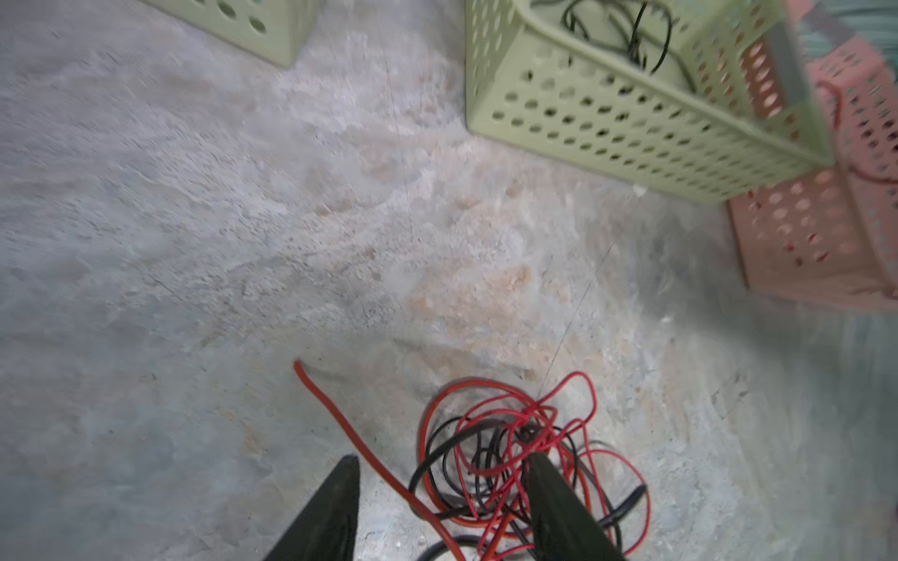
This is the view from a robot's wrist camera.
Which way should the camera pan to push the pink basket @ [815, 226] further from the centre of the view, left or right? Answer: left
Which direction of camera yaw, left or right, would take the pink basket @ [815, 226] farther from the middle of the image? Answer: left
